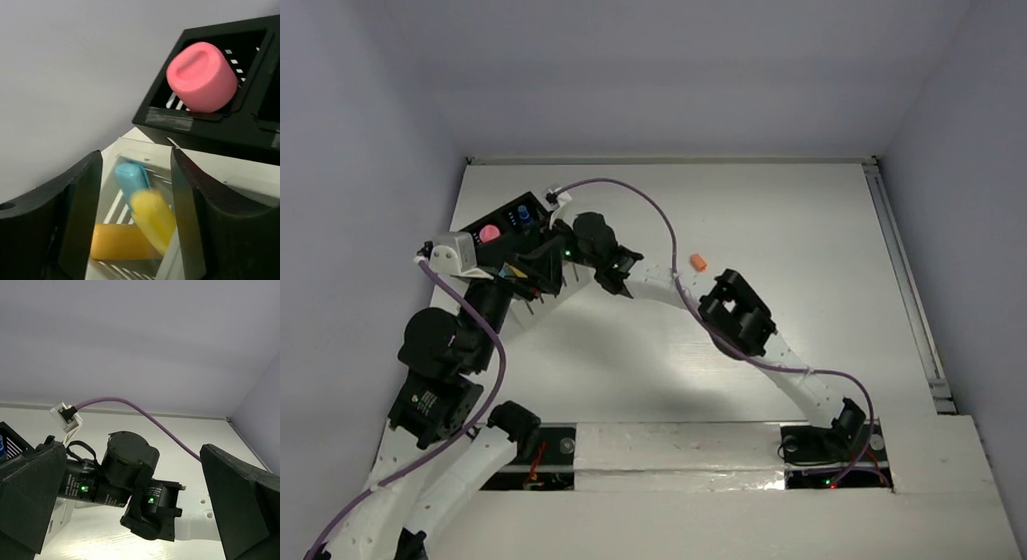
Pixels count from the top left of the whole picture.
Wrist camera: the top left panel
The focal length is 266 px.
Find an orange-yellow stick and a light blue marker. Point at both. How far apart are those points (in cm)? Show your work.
Orange-yellow stick: pixel (114, 243), depth ≈ 17.4 cm
Light blue marker: pixel (131, 178), depth ≈ 18.6 cm
Gap across the image ≈ 4.3 cm
Depth gap = 18.6 - 17.4 = 1.2 cm
Straight-line distance = √(gap across the image² + depth gap²) = √(4.3² + 1.2²) = 4.5 cm
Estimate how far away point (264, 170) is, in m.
0.128
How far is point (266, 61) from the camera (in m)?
0.166
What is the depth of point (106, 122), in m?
0.434
